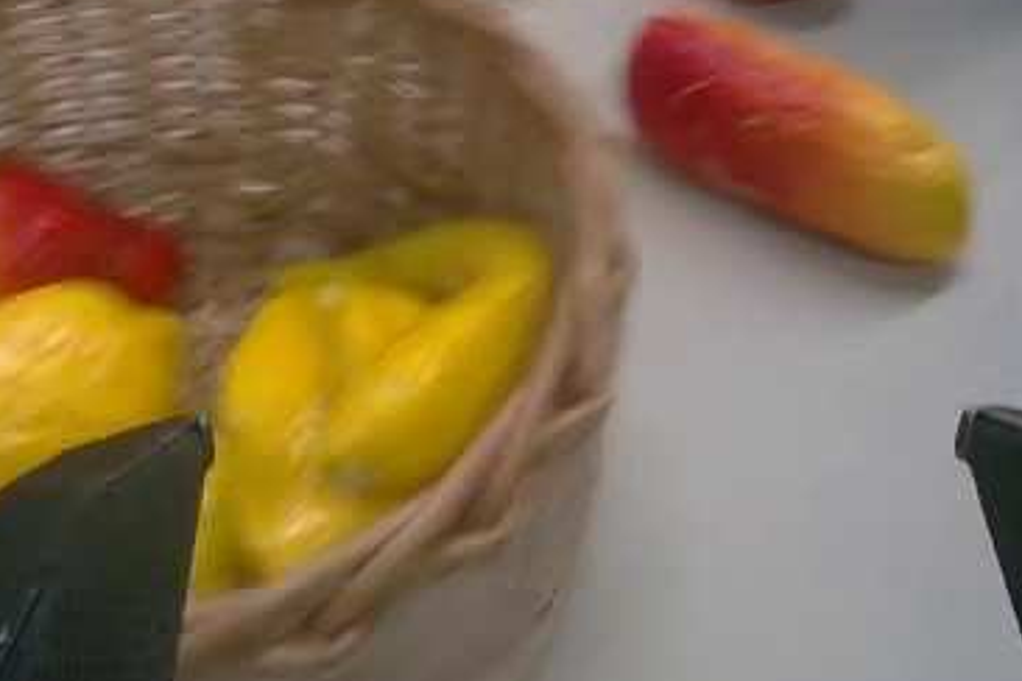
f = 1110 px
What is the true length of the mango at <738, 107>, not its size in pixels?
Somewhere around 4.4 inches.
